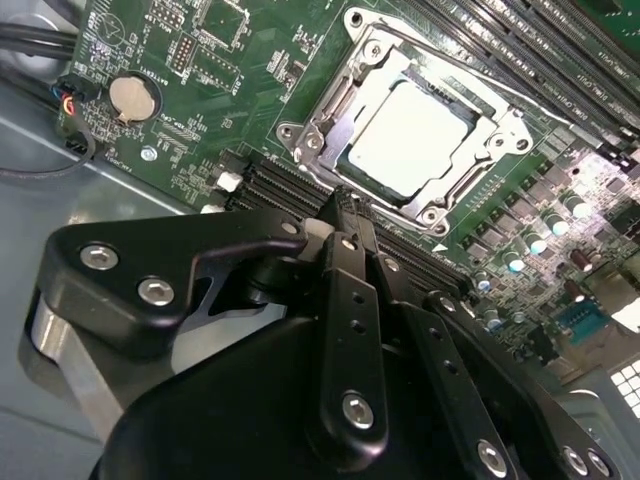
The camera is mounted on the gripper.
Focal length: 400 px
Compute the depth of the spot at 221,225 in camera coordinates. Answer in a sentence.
The spot at 221,225 lies at roughly 0.096 meters from the camera.
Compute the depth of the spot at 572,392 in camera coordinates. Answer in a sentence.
The spot at 572,392 lies at roughly 0.221 meters from the camera.
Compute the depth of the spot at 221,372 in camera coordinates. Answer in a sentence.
The spot at 221,372 lies at roughly 0.066 meters from the camera.
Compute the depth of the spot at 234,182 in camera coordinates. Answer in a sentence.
The spot at 234,182 lies at roughly 0.183 meters from the camera.
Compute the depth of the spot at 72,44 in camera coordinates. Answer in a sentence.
The spot at 72,44 lies at roughly 0.179 meters from the camera.
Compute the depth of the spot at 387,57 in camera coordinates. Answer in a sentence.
The spot at 387,57 lies at roughly 0.159 meters from the camera.
